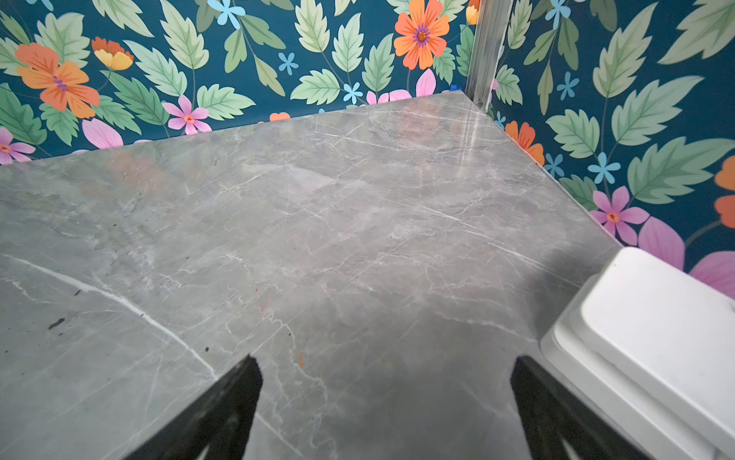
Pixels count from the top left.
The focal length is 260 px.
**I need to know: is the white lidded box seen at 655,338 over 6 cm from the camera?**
Yes.

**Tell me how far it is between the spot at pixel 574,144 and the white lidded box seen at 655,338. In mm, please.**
Looks like 257 mm.

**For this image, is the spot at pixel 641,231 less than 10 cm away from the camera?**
No.

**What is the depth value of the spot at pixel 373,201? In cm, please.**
About 26.8 cm from the camera.

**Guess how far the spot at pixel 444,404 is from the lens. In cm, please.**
The camera is 15.3 cm from the spot at pixel 444,404.

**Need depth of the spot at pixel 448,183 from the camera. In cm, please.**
Its depth is about 28.1 cm.

